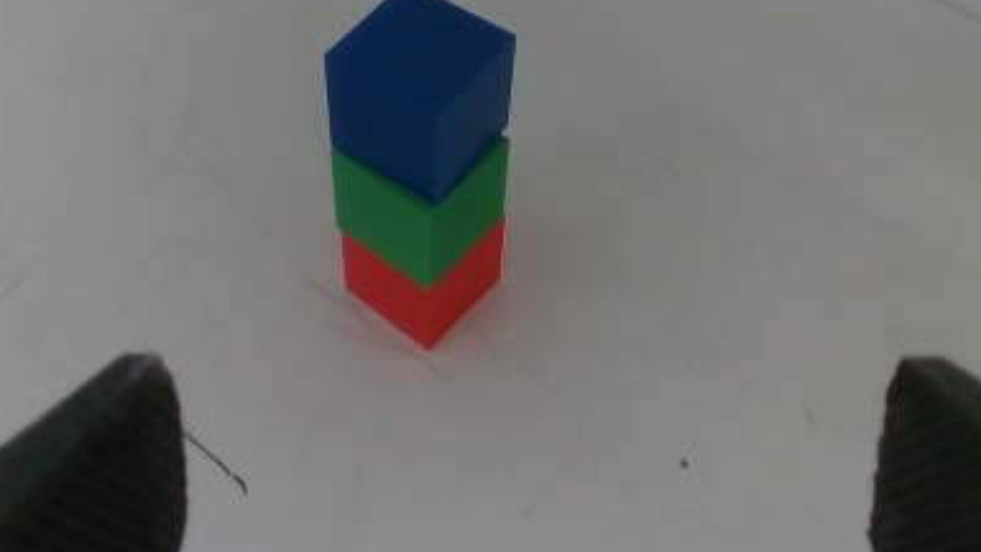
width of the blue cube located at (420, 65): 72 mm.
point-to-point distance the green cube located at (415, 231)–the blue cube located at (420, 65): 72 mm.
